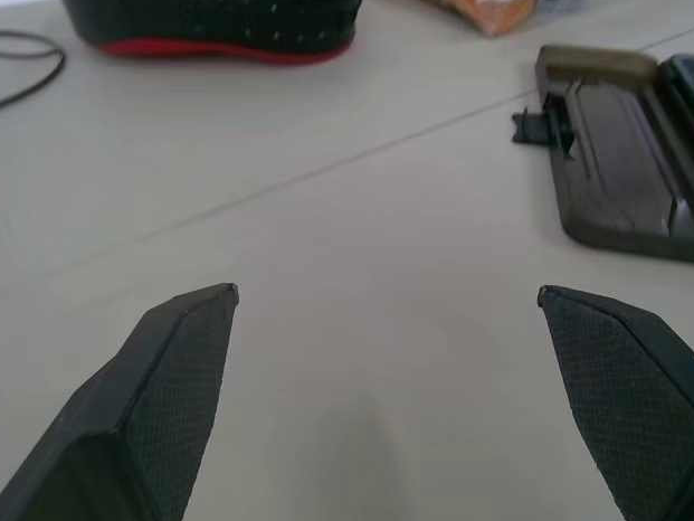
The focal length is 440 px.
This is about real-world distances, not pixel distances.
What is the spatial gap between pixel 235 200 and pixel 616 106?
0.245m

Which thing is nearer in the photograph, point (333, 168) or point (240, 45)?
point (333, 168)

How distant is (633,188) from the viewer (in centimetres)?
21.9

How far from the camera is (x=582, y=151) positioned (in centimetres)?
24.3

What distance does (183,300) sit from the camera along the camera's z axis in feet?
0.279

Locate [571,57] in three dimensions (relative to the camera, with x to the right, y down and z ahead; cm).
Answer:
(16.3, -14.7, 31.7)

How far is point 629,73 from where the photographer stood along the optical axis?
0.305 m

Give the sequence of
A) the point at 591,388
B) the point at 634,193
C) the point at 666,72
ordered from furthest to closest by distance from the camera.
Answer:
the point at 666,72, the point at 634,193, the point at 591,388

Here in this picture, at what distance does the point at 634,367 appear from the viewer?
0.228 feet

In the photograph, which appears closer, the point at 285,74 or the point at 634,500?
the point at 634,500

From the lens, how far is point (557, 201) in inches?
8.78

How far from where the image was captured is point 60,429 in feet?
0.180

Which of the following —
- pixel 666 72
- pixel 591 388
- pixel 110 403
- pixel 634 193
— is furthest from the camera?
pixel 666 72

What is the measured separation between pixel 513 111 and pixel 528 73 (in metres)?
0.062

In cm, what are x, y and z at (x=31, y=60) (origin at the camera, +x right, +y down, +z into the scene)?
(-24.6, -15.6, 34.3)

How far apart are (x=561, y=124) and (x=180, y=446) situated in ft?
0.903

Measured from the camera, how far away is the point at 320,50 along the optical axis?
1.073 ft

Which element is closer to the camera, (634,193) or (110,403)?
(110,403)

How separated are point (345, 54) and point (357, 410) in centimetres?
30.2

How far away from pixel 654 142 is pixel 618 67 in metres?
0.090

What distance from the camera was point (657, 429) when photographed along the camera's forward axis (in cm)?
6.4

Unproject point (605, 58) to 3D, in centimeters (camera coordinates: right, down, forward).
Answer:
(18.5, -14.5, 31.4)
